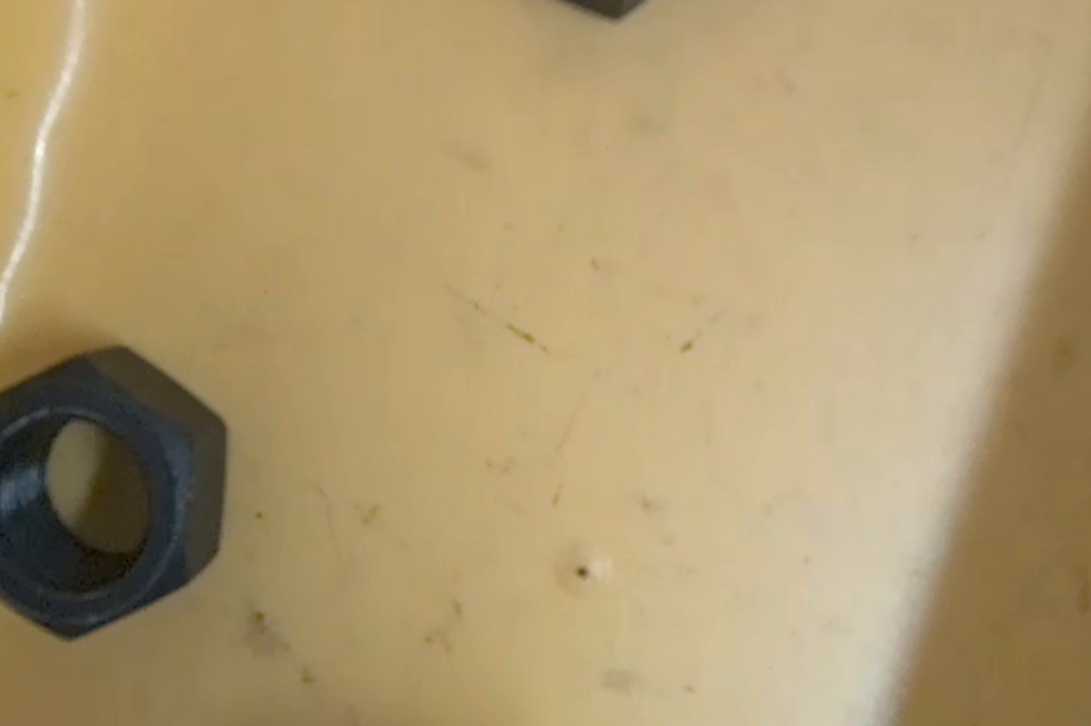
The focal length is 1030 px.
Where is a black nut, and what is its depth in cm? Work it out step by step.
Pixel: (19, 550)
Edges: (34, 377), (147, 603)
Apparent span = √((147 - 34)² + (603 - 377)²) = 253 px
Actual span ≈ 2.3 cm
Distance from the camera = focal length × actual span / apparent span = 1030 × 2.3 / 253 = 9.4 cm
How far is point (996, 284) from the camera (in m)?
0.10
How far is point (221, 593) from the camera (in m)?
0.11
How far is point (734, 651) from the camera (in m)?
0.11
